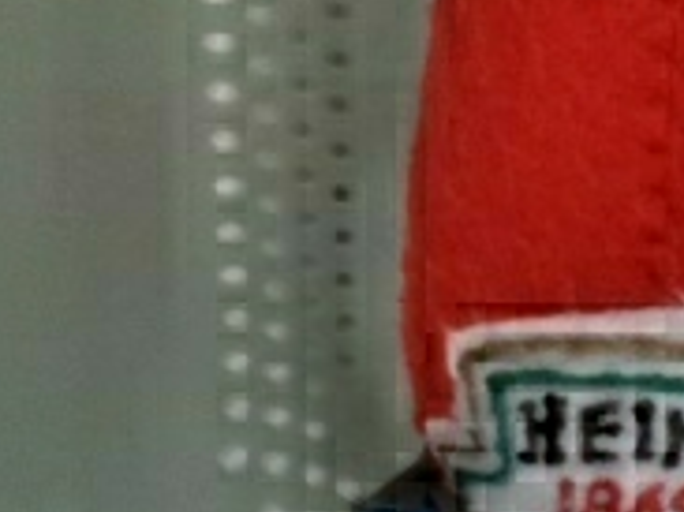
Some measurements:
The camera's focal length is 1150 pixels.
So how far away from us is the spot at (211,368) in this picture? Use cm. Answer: Depth: 20 centimeters.
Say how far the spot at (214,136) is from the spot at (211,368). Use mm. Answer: About 41 millimeters apart.
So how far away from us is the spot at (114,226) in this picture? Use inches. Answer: Somewhere near 8 inches.
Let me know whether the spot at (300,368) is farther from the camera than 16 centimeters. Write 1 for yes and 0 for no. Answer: 1
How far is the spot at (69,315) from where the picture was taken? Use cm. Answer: The camera is 21 centimeters from the spot at (69,315).
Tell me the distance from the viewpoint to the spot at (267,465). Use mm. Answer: It's 205 millimeters away.
